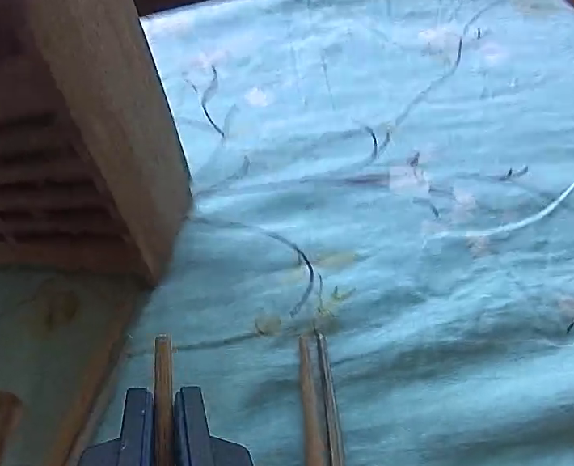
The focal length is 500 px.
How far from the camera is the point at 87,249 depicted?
0.209m

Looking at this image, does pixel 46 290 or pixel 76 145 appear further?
pixel 46 290

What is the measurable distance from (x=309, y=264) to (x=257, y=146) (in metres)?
0.094

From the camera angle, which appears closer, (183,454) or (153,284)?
(183,454)

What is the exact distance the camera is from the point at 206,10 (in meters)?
0.443

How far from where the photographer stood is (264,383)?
177 millimetres

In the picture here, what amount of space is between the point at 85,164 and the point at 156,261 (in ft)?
0.200

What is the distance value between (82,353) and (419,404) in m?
0.139

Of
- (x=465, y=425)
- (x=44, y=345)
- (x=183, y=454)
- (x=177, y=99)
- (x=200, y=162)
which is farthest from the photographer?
(x=177, y=99)

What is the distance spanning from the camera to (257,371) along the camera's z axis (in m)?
0.181

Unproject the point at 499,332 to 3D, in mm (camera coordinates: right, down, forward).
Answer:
(84, 36, 178)

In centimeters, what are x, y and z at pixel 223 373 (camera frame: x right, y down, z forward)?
(-2.3, 5.3, 18.2)

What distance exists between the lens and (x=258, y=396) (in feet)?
0.572

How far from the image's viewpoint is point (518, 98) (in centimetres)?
28.3

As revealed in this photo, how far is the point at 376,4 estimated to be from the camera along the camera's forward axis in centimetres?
40.1

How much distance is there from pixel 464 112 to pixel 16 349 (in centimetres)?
27.4

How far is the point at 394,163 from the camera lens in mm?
254

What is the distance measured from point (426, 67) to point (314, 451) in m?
0.260

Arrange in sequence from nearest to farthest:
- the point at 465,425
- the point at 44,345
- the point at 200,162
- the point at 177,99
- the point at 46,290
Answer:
1. the point at 465,425
2. the point at 44,345
3. the point at 46,290
4. the point at 200,162
5. the point at 177,99

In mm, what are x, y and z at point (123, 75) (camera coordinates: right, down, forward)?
(-61, -62, 180)

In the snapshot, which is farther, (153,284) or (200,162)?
(200,162)

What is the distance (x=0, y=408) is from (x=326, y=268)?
153mm

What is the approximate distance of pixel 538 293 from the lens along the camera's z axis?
0.187 m
